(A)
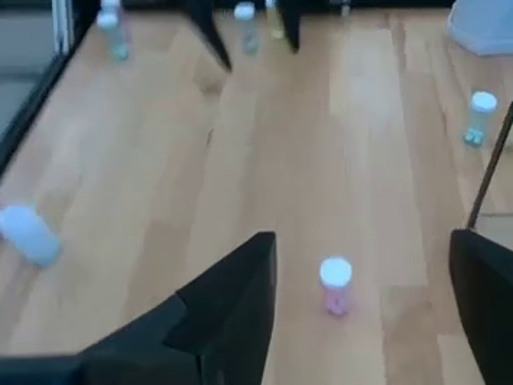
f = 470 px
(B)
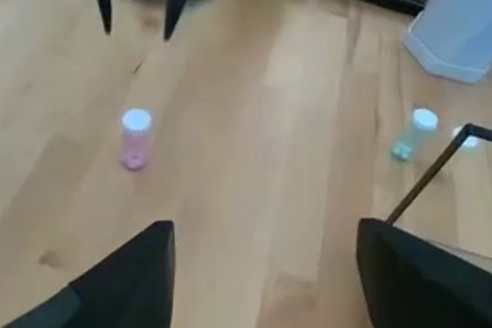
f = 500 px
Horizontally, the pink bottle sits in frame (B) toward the left.
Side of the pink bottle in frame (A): right.
